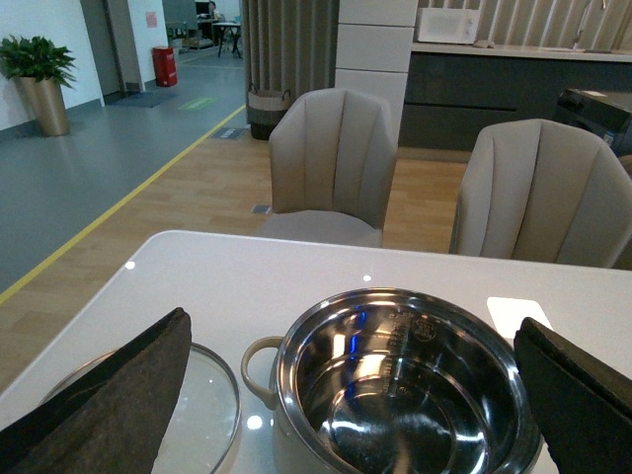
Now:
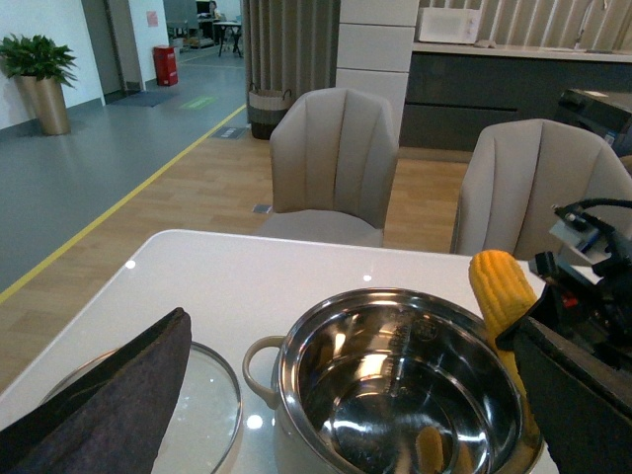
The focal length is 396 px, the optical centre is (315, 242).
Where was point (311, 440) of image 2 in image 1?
[309, 441]
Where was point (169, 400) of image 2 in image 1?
on the gripper
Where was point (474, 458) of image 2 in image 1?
[472, 458]
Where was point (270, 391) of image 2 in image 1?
[268, 392]
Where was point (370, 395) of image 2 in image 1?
[369, 395]
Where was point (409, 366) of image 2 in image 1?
[407, 367]
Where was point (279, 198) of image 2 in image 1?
[279, 199]
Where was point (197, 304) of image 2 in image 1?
[197, 304]
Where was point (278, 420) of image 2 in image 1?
[277, 420]
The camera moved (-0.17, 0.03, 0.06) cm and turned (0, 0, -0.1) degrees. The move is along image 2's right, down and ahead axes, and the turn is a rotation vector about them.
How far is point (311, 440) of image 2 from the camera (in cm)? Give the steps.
Match in image 1: (309, 441)
Lens distortion: small
Without the rotation = (309, 441) rotated by (0, 0, 0.1) degrees = (309, 441)
Shift in x = 309 - 311 = -2 px, too small to triangulate
Depth ≈ 30.9 cm
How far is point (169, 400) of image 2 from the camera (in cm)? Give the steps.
Match in image 1: it moves with the camera, so can't triangulate
Depth ≈ 8.9 cm
